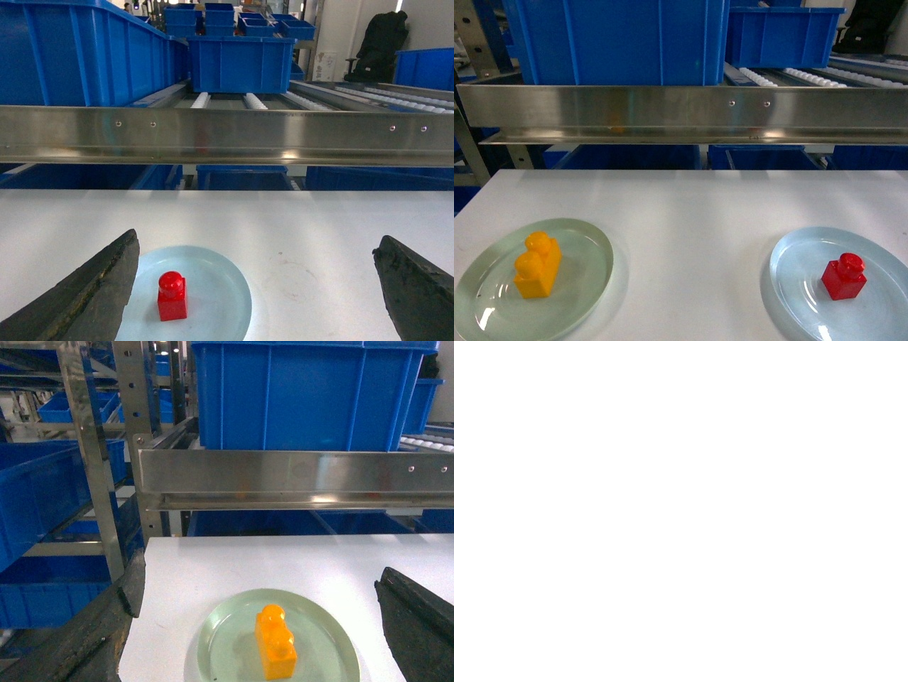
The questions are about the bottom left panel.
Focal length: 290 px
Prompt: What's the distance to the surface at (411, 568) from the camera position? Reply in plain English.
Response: Seen from the camera, the surface at (411, 568) lies at a depth of 49.3 centimetres.

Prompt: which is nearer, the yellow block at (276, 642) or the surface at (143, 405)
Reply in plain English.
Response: Comparing the yellow block at (276, 642) and the surface at (143, 405), the smaller distance from the camera belongs to the yellow block at (276, 642).

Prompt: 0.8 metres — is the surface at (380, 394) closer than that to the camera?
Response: yes

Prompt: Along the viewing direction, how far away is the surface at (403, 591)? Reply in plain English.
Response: Seen from the camera, the surface at (403, 591) lies at a depth of 8.8 centimetres.

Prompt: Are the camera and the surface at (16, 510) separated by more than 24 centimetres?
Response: yes

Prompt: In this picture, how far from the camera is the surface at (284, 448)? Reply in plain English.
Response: In camera coordinates, the surface at (284, 448) has a depth of 45.3 centimetres.

